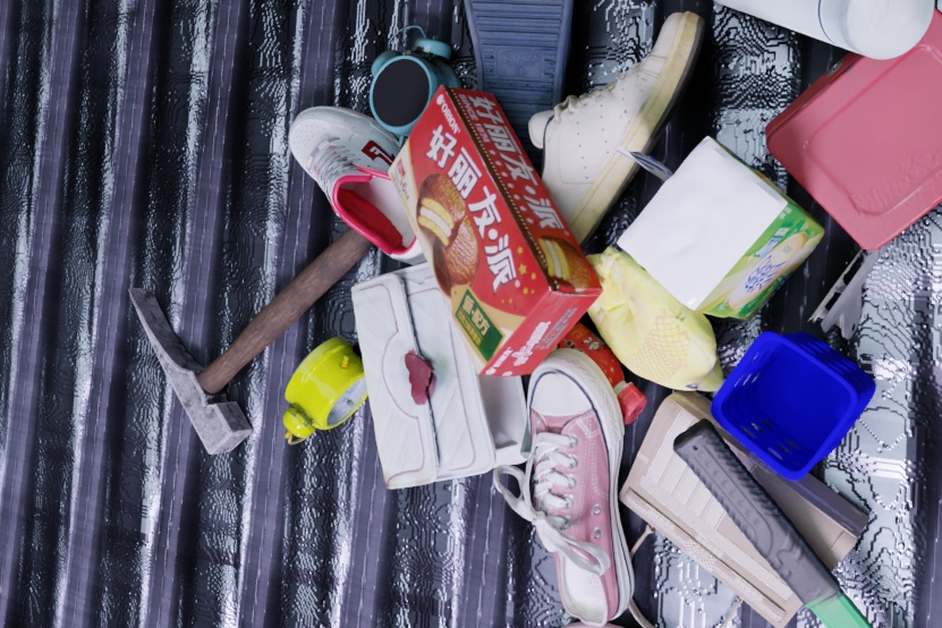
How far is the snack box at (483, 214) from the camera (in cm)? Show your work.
Edge pixels: (428, 103), (551, 352)
Real span across the view ≈ 23.7 cm
Span in the image = √((551 − 428)² + (352 − 103)²) = 278 px
Focal length ≈ 1040 px
Depth = focal length × real span / span in the image = 1040 × 23.7 / 278 = 88.7 cm
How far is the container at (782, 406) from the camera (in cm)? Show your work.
Edge pixels: (830, 346), (752, 453)
Real span across the view ≈ 10.3 cm
Span in the image = √((830 − 752)² + (453 − 346)²) = 132 px
Depth = focal length × real span / span in the image = 1040 × 10.3 / 132 = 81.2 cm
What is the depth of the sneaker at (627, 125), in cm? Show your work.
Edge pixels: (696, 13), (558, 207)
Real span across the view ≈ 20.7 cm
Span in the image = √((696 − 558)² + (207 − 13)²) = 238 px
Depth = focal length × real span / span in the image = 1040 × 20.7 / 238 = 90.5 cm
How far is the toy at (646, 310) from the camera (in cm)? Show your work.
Edge pixels: (587, 257), (718, 361)
Real span across the view ≈ 13.6 cm
Span in the image = √((718 − 587)² + (361 − 257)²) = 167 px
Depth = focal length × real span / span in the image = 1040 × 13.6 / 167 = 84.7 cm
